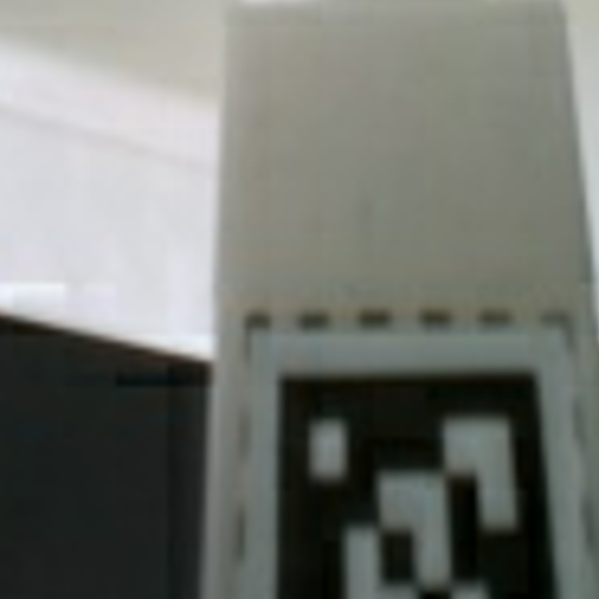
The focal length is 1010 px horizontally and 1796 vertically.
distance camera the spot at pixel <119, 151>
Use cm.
13.2 cm

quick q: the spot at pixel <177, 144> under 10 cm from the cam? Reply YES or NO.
NO

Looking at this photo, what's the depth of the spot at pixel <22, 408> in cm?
18.9 cm

